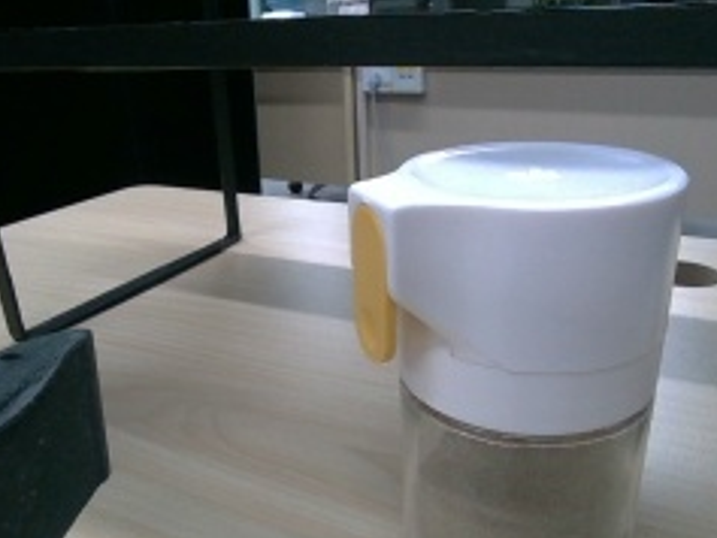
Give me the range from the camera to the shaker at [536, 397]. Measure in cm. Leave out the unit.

12.4

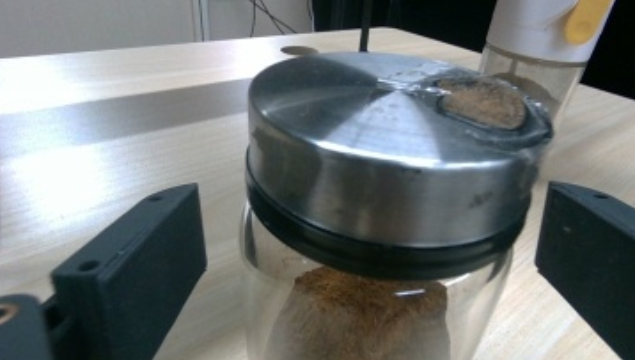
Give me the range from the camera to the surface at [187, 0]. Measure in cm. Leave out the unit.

158.2

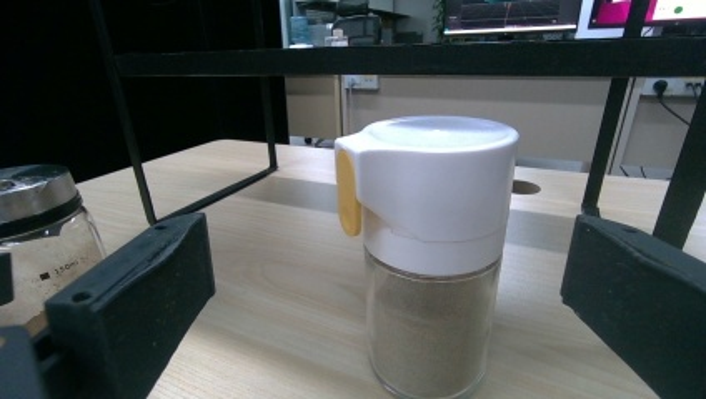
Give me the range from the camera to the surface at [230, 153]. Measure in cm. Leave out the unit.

55.0

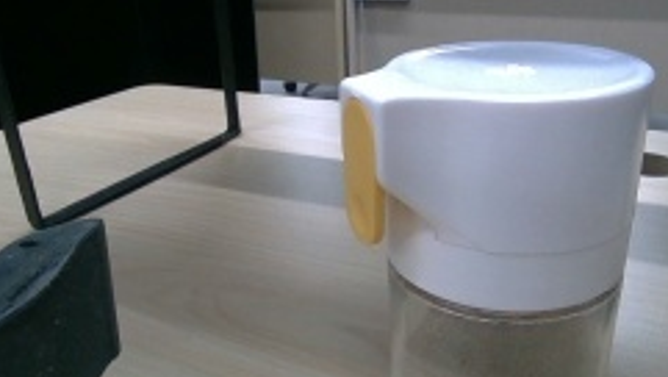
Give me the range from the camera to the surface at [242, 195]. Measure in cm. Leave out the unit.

36.2

